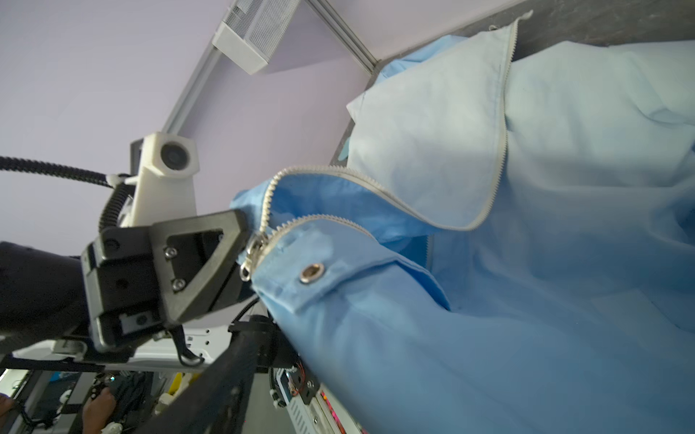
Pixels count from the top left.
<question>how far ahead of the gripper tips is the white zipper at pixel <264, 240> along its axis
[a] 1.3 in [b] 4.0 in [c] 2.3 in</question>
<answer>[c] 2.3 in</answer>
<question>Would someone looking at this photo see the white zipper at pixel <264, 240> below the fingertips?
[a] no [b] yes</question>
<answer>[a] no</answer>
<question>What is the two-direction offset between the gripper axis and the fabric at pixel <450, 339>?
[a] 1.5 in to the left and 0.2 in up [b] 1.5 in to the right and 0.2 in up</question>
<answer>[b] 1.5 in to the right and 0.2 in up</answer>
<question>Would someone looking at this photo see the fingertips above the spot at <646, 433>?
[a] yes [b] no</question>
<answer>[a] yes</answer>
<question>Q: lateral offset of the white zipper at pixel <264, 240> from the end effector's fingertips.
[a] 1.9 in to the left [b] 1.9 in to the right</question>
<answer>[a] 1.9 in to the left</answer>
